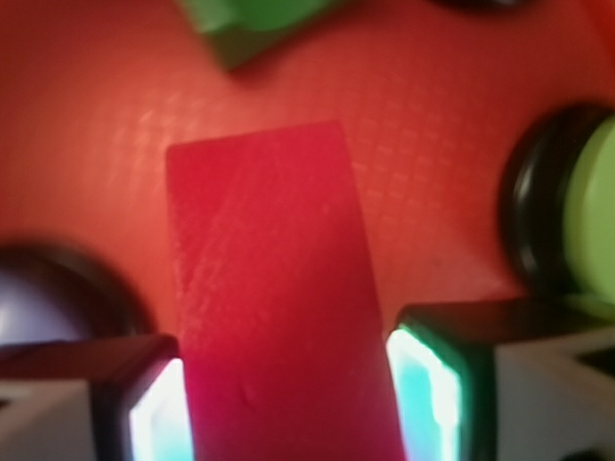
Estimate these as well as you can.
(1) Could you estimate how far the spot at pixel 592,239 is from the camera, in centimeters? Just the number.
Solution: 10.7
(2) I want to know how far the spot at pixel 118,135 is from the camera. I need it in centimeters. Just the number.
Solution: 11.3
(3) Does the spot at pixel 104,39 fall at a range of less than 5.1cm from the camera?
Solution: Nope
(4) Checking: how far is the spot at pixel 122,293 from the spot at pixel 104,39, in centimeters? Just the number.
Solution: 9.0
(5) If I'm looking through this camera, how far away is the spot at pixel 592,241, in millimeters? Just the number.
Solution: 107
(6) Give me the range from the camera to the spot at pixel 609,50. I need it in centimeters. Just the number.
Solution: 13.7
